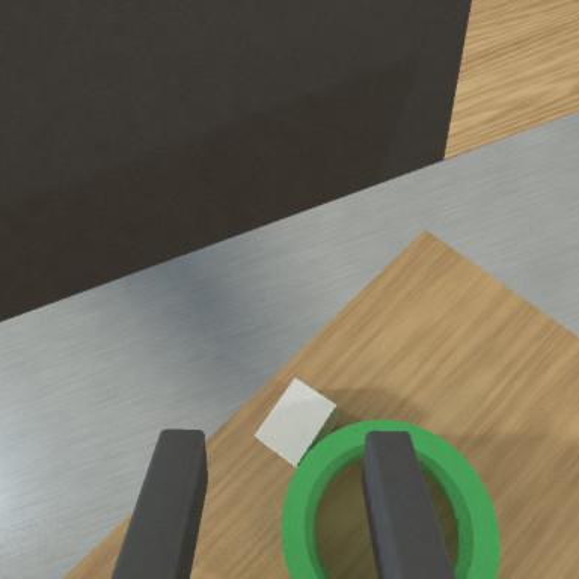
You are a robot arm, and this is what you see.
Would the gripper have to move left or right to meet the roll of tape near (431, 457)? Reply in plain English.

Right.

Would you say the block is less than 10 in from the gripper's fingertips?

yes

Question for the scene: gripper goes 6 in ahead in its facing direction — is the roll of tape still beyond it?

no

